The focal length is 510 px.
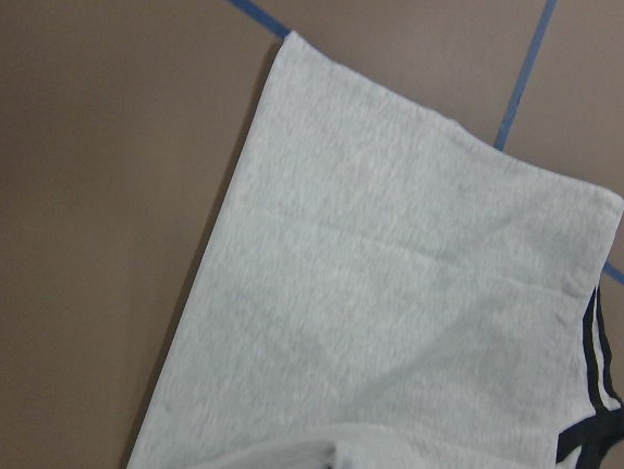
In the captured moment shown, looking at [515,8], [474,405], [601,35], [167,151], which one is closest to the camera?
[167,151]

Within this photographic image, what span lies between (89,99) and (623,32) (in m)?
0.498

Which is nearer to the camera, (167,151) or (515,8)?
(167,151)

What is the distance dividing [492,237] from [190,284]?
0.806 ft

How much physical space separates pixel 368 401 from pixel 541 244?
203 millimetres

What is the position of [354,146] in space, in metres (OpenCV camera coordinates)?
(0.031, -0.064, 0.372)

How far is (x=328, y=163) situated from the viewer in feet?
1.191

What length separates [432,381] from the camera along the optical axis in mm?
383

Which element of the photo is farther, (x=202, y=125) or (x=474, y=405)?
(x=474, y=405)

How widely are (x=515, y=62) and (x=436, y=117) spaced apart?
4.17 inches

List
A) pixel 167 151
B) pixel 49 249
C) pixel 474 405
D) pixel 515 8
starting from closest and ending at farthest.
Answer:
pixel 49 249
pixel 167 151
pixel 474 405
pixel 515 8

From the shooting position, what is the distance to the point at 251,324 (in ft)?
1.090

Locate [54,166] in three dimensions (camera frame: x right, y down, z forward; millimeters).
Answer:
(-152, -40, 296)

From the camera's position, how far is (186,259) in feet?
1.053

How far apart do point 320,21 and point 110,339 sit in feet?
0.865

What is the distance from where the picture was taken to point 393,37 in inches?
15.61

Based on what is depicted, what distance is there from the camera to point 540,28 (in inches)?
18.05

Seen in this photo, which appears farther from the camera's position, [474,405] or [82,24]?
[474,405]

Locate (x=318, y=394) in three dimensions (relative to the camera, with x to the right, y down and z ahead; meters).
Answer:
(0.004, 0.109, 0.346)

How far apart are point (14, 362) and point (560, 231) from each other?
0.415 metres

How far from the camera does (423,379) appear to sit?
1.244 feet

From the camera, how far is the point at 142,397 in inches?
11.96

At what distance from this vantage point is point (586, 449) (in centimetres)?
43.5
